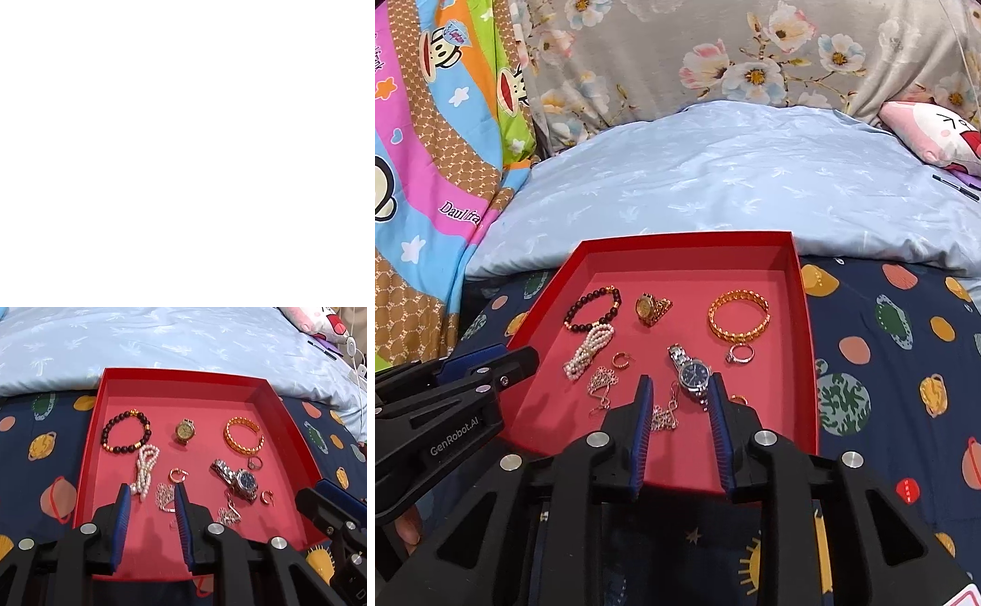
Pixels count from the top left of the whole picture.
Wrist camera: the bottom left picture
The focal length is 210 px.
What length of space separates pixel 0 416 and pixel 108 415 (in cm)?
17.7

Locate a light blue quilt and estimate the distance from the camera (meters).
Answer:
[152, 327], 0.361 meters

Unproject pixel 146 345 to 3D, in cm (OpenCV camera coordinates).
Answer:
(-5.7, -18.4, 31.2)

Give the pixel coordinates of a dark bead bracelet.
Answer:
(125,430)

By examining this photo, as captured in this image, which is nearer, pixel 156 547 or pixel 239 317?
pixel 156 547

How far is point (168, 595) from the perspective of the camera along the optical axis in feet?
0.50

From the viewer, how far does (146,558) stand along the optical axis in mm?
169

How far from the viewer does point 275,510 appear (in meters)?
0.22

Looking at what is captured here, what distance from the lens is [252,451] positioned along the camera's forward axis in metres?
0.25

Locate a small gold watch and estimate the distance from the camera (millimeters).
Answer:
(184, 430), 238 millimeters

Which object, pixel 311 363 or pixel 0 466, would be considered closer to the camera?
pixel 0 466

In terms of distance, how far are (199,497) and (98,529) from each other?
14.7 centimetres

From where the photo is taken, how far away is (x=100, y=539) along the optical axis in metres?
0.07

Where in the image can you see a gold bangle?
(244, 435)

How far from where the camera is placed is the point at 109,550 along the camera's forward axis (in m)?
0.07

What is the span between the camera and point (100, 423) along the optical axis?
22.3 centimetres

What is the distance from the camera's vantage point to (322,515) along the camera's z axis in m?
0.10

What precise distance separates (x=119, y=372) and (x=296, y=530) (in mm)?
293

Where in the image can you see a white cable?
(351, 346)

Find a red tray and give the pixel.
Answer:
(99, 405)

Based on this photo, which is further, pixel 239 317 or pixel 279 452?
pixel 239 317

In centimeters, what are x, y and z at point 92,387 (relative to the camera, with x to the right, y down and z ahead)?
(-12.5, -9.5, 25.9)

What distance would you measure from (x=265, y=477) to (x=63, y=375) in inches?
11.63
